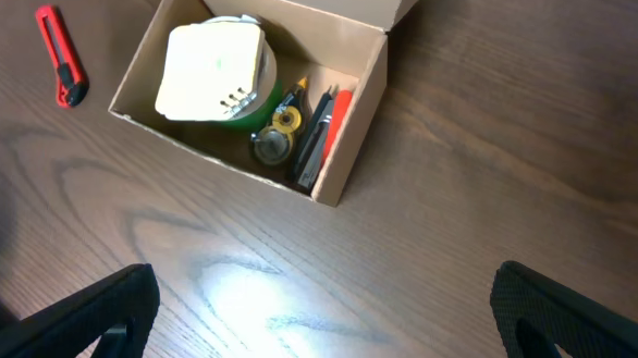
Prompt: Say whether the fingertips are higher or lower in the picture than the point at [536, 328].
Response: In the picture, the fingertips appear higher than the point at [536, 328].

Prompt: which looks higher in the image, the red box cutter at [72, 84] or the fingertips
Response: The red box cutter at [72, 84] is higher in the image.

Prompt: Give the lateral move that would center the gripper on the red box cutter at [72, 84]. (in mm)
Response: My estimate is 294 mm left.

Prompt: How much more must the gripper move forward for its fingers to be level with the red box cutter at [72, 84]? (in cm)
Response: Roughly 33.4 cm ahead of the tips.

